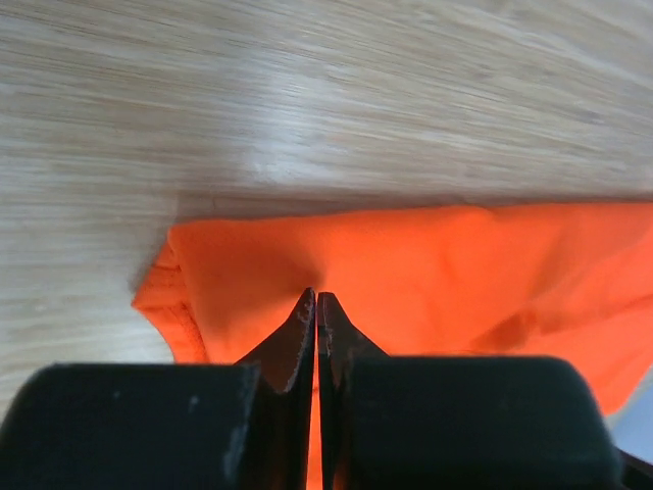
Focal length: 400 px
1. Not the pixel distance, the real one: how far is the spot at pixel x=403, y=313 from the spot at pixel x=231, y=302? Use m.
0.093
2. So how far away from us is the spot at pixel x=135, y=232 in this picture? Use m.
0.129
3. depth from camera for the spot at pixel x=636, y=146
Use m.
0.230
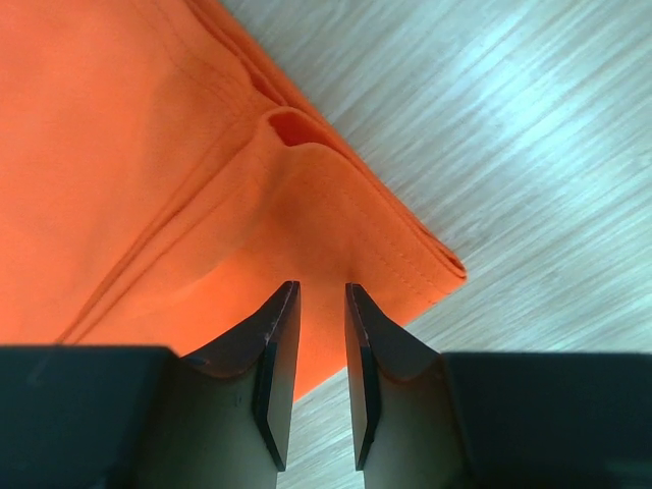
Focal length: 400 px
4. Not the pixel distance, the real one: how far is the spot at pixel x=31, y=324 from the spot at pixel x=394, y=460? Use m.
0.213
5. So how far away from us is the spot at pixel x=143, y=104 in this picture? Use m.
0.145
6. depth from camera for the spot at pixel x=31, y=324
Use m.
0.201
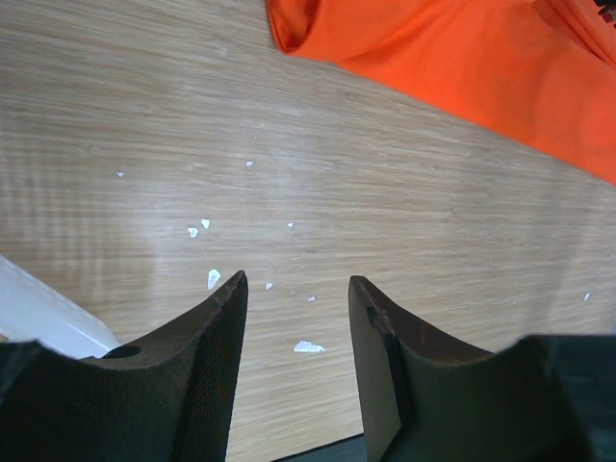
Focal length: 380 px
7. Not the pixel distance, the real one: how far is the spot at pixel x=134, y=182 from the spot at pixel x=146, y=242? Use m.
0.041
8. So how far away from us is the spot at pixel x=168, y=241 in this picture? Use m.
0.257
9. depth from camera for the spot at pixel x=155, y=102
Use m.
0.222
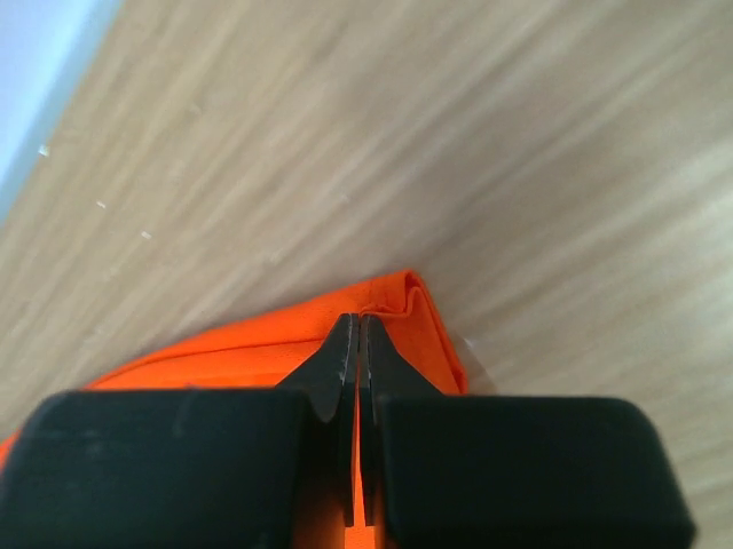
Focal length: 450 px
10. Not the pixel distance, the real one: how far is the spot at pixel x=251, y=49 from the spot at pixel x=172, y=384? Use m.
0.155
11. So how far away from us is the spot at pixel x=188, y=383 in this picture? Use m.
0.209
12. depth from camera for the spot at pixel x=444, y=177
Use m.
0.148
